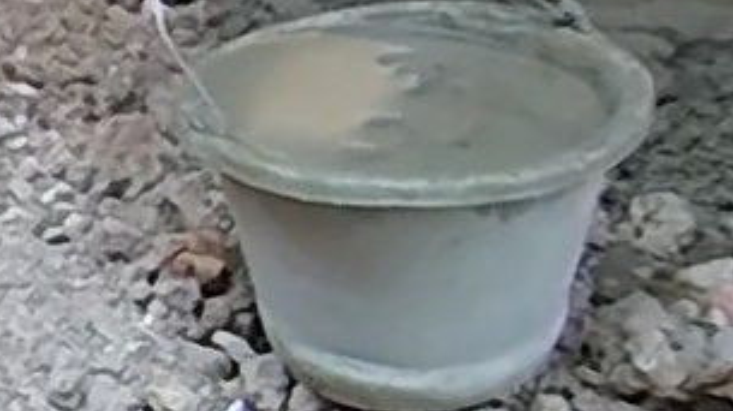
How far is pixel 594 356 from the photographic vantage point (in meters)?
0.757

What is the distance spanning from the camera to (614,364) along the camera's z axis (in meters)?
0.740

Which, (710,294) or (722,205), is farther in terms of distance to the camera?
(722,205)

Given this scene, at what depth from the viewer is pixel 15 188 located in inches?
35.20

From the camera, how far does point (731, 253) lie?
2.895 ft

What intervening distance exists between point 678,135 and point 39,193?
482 millimetres

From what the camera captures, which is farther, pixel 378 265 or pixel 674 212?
pixel 674 212

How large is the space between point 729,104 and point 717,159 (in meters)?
0.108

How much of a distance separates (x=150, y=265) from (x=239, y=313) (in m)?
0.063

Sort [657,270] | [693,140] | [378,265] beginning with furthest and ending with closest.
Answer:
[693,140]
[657,270]
[378,265]

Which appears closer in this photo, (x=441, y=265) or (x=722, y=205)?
(x=441, y=265)

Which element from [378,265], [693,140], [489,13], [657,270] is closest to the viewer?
[378,265]

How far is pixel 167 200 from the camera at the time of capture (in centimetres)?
86.7

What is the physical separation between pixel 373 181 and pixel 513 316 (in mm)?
117

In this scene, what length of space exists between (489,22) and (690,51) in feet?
1.341

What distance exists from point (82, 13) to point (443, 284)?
67.3cm

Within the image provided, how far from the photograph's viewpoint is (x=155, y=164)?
36.85 inches

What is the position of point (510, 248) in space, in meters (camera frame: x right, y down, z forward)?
(0.066, 0.020, 0.643)

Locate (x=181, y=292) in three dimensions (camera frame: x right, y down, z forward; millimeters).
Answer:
(-102, 48, 756)

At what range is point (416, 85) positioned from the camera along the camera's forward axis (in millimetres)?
722

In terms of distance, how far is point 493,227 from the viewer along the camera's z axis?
2.074 ft

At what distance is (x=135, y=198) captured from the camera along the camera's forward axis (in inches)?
35.02

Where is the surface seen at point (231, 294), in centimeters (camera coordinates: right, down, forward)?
(-7.5, 4.9, 76.4)
